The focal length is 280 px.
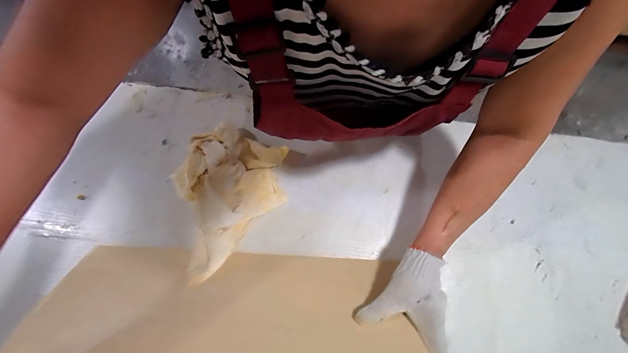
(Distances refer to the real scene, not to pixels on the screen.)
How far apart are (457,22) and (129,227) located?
1.705ft

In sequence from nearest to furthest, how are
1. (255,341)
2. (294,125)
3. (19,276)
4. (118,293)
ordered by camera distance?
(294,125) < (255,341) < (118,293) < (19,276)

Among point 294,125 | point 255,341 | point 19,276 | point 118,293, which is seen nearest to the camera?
point 294,125

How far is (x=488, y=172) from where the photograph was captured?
33.9 cm

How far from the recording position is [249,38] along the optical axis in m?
0.204

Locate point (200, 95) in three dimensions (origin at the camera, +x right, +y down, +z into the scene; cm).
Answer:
(-21.8, -15.7, 53.5)

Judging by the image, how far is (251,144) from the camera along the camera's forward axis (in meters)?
0.481

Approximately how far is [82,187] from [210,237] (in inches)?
10.09

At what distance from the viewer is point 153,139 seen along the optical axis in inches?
20.00

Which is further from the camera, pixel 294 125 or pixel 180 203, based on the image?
pixel 180 203

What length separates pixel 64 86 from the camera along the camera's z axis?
253 millimetres

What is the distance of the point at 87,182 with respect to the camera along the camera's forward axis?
0.477m

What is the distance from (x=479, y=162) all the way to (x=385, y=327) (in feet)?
0.763

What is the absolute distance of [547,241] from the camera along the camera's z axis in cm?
43.8

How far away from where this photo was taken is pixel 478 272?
1.401 ft

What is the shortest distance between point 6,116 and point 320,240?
38.1 cm

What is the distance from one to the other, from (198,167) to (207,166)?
0.014 meters

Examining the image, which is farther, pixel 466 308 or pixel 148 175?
pixel 148 175

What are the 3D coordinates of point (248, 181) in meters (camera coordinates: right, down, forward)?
(-0.106, 0.009, 0.451)

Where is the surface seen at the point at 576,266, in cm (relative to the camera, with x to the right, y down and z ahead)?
(40.2, 13.8, 42.5)

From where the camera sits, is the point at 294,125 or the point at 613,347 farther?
the point at 613,347

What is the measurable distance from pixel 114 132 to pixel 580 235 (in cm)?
81.3

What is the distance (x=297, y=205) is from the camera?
1.532 ft
